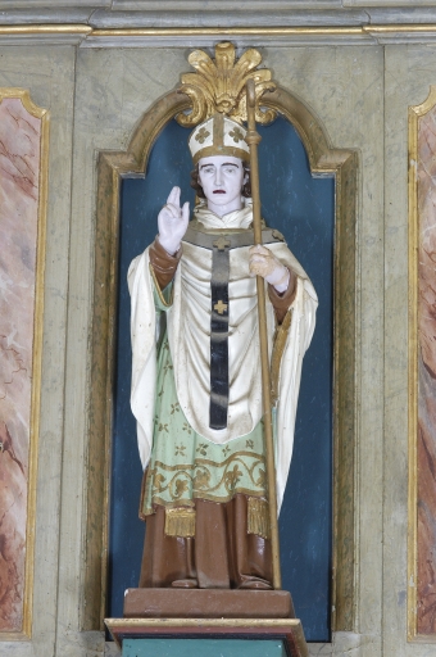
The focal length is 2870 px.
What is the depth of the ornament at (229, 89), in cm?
727.4
